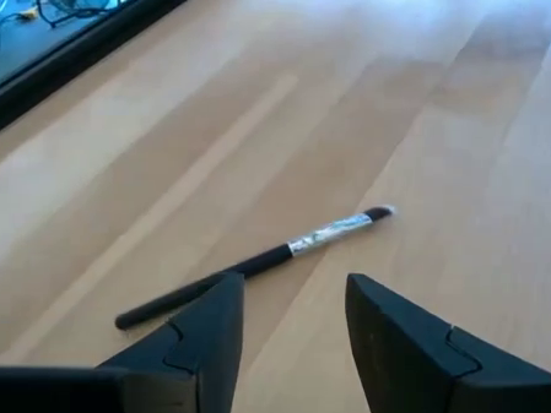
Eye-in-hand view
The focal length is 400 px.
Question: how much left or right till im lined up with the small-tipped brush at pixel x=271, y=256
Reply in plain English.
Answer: 0.1 cm left or so.

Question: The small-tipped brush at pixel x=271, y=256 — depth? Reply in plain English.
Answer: Maybe 17.9 cm.

